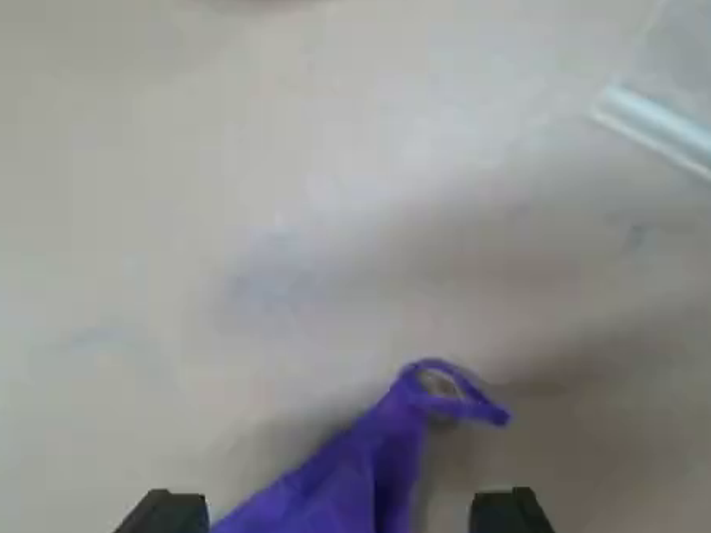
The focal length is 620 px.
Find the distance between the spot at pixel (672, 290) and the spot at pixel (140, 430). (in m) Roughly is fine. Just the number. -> 0.20
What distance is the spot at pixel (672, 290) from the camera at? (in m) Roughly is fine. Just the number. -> 0.20
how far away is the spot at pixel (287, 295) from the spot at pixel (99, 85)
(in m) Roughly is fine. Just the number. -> 0.10
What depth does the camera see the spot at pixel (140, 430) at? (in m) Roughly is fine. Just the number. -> 0.24
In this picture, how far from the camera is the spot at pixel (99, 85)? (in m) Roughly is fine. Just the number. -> 0.23
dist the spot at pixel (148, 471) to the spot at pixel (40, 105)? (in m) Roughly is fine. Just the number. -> 0.15
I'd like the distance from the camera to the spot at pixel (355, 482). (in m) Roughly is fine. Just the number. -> 0.22
